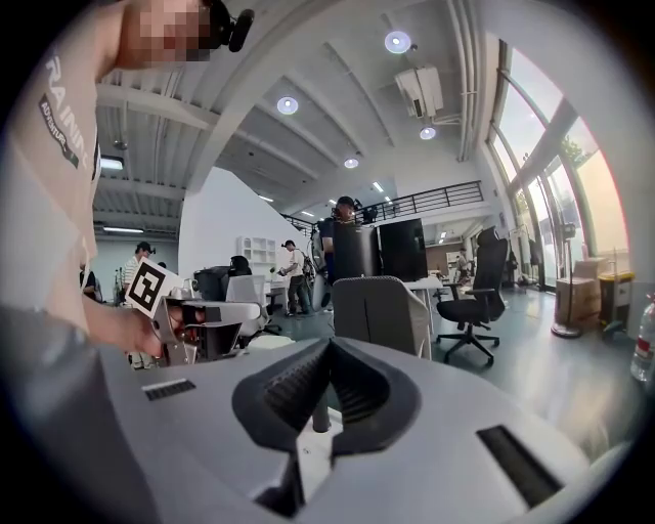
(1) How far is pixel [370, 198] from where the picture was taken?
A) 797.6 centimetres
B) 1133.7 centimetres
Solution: A
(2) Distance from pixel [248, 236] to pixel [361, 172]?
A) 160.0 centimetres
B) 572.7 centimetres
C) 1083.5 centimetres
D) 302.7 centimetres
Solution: B
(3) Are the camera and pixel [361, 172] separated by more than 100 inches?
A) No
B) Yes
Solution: B
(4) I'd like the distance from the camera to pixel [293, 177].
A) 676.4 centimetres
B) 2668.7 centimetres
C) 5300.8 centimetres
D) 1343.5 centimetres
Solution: A
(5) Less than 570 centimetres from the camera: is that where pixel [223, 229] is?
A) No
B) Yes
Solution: B
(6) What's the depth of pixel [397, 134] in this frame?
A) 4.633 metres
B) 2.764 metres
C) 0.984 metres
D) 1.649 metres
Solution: A
